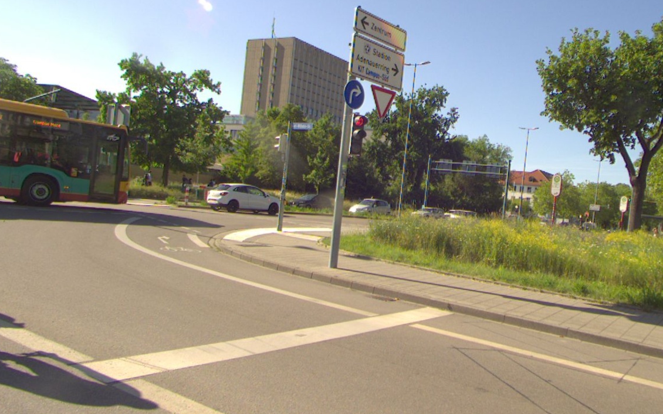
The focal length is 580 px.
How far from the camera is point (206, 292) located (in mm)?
8844

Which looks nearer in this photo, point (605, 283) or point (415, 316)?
point (415, 316)

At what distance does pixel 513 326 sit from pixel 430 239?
6435mm

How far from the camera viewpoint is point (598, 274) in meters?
12.5

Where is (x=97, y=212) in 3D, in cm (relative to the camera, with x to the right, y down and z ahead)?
(-750, 19, 1977)

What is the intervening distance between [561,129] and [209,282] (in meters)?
22.5

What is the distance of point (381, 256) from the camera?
1430 centimetres

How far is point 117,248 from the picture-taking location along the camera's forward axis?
12.7 m

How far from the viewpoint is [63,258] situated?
10609 millimetres

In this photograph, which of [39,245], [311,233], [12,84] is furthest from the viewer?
[12,84]

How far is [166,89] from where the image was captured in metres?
59.2

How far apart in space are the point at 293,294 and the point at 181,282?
1744 mm

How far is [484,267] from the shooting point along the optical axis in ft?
44.1

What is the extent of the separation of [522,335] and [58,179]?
16.3 m

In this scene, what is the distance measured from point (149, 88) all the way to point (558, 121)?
134 ft

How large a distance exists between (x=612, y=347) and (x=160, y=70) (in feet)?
170

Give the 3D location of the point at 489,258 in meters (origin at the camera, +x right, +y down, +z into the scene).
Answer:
(3.90, 1.23, 13.91)

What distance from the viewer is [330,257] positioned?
561 inches

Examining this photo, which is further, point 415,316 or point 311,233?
point 311,233

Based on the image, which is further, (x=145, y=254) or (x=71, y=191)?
(x=71, y=191)

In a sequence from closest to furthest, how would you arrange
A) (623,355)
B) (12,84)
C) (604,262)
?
1. (623,355)
2. (604,262)
3. (12,84)

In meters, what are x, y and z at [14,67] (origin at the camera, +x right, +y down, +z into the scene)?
(-23.46, -10.07, 46.59)

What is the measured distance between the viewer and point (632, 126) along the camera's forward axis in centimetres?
2317
